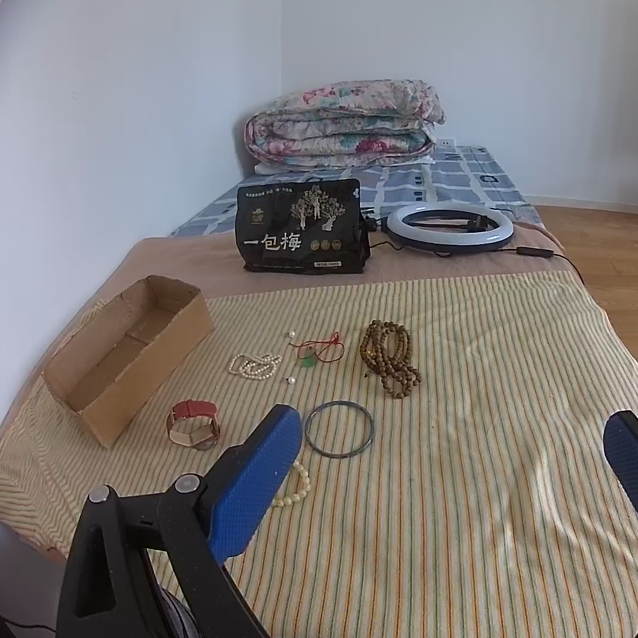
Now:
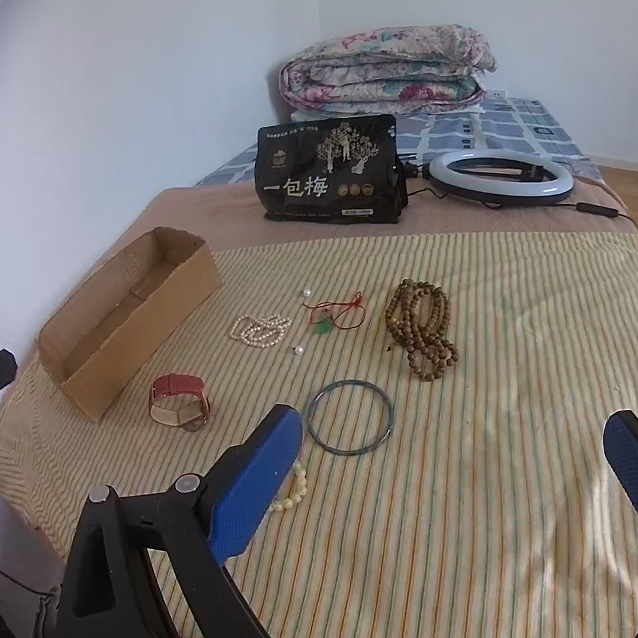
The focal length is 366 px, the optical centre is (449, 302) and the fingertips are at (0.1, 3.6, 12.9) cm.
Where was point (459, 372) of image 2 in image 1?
[423, 390]
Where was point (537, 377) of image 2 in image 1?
[485, 391]
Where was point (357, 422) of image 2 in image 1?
[345, 432]
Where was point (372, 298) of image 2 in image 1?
[348, 337]
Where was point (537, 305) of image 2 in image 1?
[483, 336]
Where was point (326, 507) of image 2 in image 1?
[327, 498]
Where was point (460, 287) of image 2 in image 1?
[419, 324]
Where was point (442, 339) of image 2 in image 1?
[407, 365]
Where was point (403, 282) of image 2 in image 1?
[373, 323]
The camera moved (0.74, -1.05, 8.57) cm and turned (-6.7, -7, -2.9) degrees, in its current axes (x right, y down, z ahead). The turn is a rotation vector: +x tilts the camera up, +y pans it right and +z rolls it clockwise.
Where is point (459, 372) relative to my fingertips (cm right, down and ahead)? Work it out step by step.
Same point in image 1: (423, 390)
Lens distortion: too large to triangulate
Depth by eye ≈ 30.8 cm
Right of the camera = (x − centre x) × depth / focal length = (459 − 449) × 30.8 / 366 = 0.8 cm
Down from the camera = (y − centre y) × depth / focal length = (372 − 302) × 30.8 / 366 = 5.9 cm
Offset = (right, down, depth) − fingertips = (0.8, 5.9, 30.8) − (0.1, 3.6, 12.9) = (0.7, 2.3, 17.9) cm
Would the fingertips close on that exact spot? no
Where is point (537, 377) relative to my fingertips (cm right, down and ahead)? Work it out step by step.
Same point in image 1: (485, 391)
Lens distortion: small
Without the rotation = (485, 391) rotated by (6.7, 7, 2.9) degrees = (526, 351)
Parallax in y = 351 − 377 = -26 px
Pixels from centre = 351 − 302 = 49 px
Depth = (focal length × move down − pixels from centre × move ahead) / parallax = (366 × (-1.05) − 49 × 8.57) / (-26) = (-384.3 − 419.93) / (-26) = -804.23 / (-26) = 30.9 cm
Right of the camera ≈ 7.7 cm
Down from the camera ≈ 6.6 cm
Offset = (right, down, depth) − fingertips = (7.7, 6.6, 30.9) − (0.1, 3.6, 12.9) = (7.6, 3.0, 18.0) cm
Would the fingertips close on that exact spot? no
